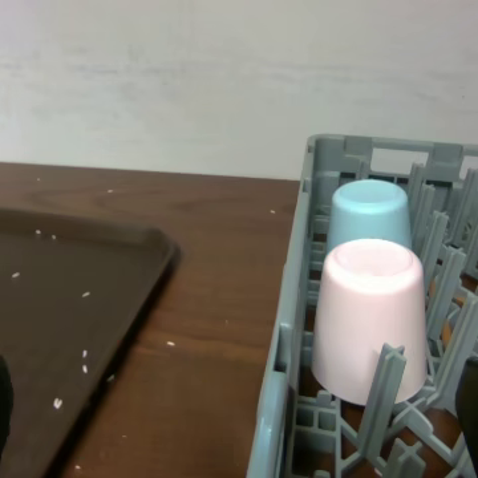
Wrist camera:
Operator: Estimate how much forward motion is left before the fingertips draw level with the small light blue cup @ column 369, row 214.
Robot: Roughly 214 millimeters.
Operator: left shift needed to align gripper with the pale pink cup @ column 369, row 316? True or false?
Robot: False.
Operator: What's the horizontal offset of the small light blue cup @ column 369, row 214 from the tool tip in this view?
Robot: 90 millimeters to the right.
Operator: How far in front of the tool tip does the pale pink cup @ column 369, row 316 sit along the tool axis, ignoring sideways offset?
Robot: Roughly 126 millimeters.
